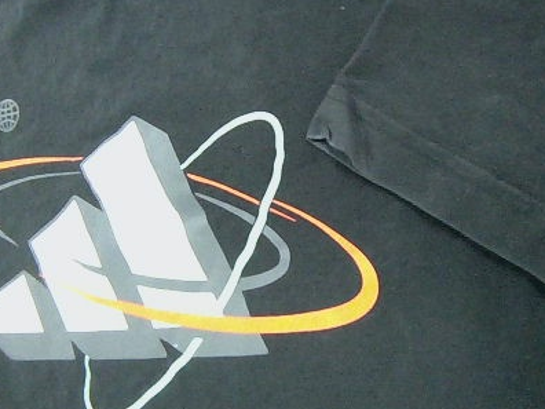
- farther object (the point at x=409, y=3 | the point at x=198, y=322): point at x=198, y=322
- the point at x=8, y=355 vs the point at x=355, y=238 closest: point at x=355, y=238
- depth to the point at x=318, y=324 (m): 0.267
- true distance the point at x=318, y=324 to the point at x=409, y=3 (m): 0.137
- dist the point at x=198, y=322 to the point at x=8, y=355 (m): 0.115
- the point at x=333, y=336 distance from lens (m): 0.263
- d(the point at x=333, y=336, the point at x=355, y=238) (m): 0.041
